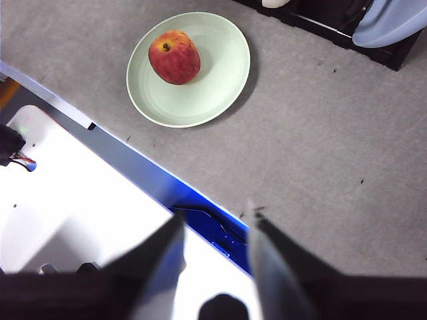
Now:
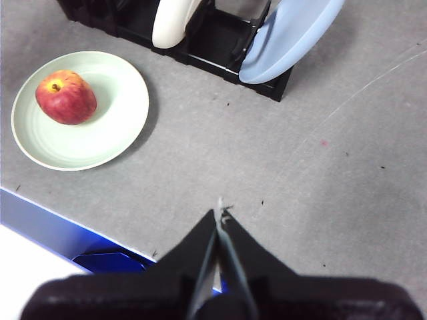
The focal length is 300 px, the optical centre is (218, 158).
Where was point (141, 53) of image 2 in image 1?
[246, 13]
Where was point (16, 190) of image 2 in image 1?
[127, 140]
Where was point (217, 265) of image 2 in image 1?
on the gripper
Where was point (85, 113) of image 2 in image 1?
[190, 73]
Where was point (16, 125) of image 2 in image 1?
[130, 80]
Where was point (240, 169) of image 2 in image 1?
[340, 142]
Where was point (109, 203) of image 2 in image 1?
[203, 162]
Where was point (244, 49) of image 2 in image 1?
[364, 8]
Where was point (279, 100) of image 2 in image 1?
[397, 69]
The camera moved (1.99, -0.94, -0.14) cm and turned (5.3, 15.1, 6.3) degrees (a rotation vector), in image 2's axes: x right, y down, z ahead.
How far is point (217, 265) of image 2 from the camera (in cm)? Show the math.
Same point in image 1: it moves with the camera, so can't triangulate
Depth ≈ 12.1 cm
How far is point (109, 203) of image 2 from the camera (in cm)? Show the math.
Same point in image 1: (203, 162)
Lens distortion: small
Corrected for the turn = (203, 162) rotated by (-5.3, -15.1, -6.3) degrees = (123, 197)
Shift in x = 123 - 109 = 14 px
Pixels from centre = 123 - 218 = -95 px
Depth = (focal length * move right - pixels from centre * move ahead) / shift = (300 * 1.99 - (-95) * (-0.14)) / 14 = (597 - 13.3) / 14 = 583.7 / 14 = 41.7 cm
